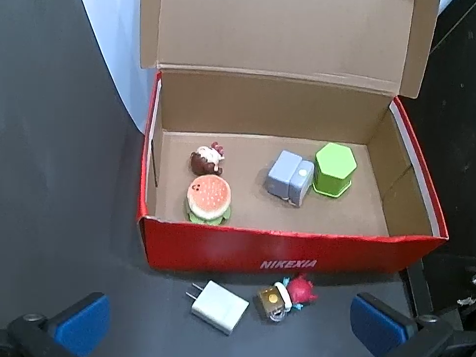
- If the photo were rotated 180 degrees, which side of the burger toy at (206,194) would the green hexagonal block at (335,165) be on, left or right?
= left
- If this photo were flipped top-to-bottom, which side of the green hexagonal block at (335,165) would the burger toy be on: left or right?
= left
